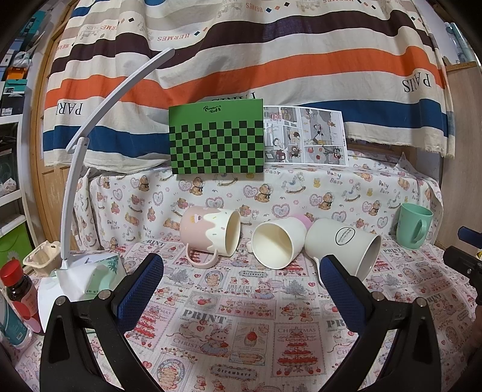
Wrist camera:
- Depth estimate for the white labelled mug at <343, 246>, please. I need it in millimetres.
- approx. 223 millimetres
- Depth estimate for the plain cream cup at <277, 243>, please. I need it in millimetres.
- approx. 308 millimetres
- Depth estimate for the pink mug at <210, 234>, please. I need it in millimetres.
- approx. 291 millimetres
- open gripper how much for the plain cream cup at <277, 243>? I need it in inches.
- approx. 3.6 inches
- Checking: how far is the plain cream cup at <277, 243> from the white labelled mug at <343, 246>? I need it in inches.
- approx. 4.6 inches
